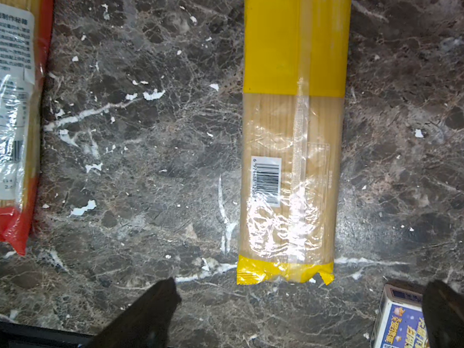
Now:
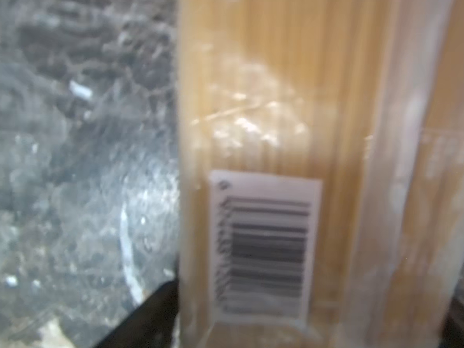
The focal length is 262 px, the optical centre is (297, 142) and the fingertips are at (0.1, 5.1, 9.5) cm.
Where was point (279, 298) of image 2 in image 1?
[271, 196]
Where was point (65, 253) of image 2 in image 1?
[198, 194]
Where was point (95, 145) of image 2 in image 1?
[212, 153]
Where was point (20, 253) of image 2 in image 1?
[183, 194]
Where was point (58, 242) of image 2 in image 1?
[196, 189]
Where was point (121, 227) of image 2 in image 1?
[219, 183]
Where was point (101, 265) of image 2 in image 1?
[211, 199]
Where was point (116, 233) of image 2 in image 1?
[217, 186]
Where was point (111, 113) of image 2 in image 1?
[218, 142]
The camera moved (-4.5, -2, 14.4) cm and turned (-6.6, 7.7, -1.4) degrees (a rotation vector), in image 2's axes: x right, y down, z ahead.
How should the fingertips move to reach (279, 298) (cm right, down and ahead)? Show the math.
Same point in image 1: (271, 196)
Lens distortion: small
Without the rotation = (271, 196) rotated by (6.6, -7.7, 1.4) degrees = (234, 165)
Parallax in y = 165 - 298 = -133 px
Pixels from centre = 165 - 142 = 23 px
Depth = (focal length × move down - pixels from centre × move ahead) / parallax = (262 × (-2) - 23 × 14.4) / (-133) = (-524 - 331.2) / (-133) = -855.2 / (-133) = 6.4 cm
Right of the camera ≈ -0.4 cm
Down from the camera ≈ 3.6 cm
Offset = (right, down, depth) - fingertips = (-0.4, 3.6, 6.4) - (0.1, 5.1, 9.5) = (-0.5, -1.5, -3.1) cm
Between the fingers? no
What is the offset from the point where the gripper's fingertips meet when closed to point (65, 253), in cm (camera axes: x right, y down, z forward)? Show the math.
Same point in image 1: (198, 194)
Lens distortion: small
Without the rotation = (198, 194) rotated by (6.6, -7.7, 1.4) degrees = (156, 162)
Parallax in x = 156 - 65 = 91 px
Pixels from centre = 156 - 297 = -141 px
Depth = (focal length × move right - pixels from centre × move ahead) / parallax = (262 × (-4.5) - (-141) × 14.4) / 91 = (-1179 - (-2030.4)) / 91 = 851.4 / 91 = 9.4 cm
Right of the camera ≈ -8.4 cm
Down from the camera ≈ 3.7 cm
Offset = (right, down, depth) - fingertips = (-8.4, 3.7, 9.4) - (0.1, 5.1, 9.5) = (-8.5, -1.4, -0.1) cm
Between the fingers? no
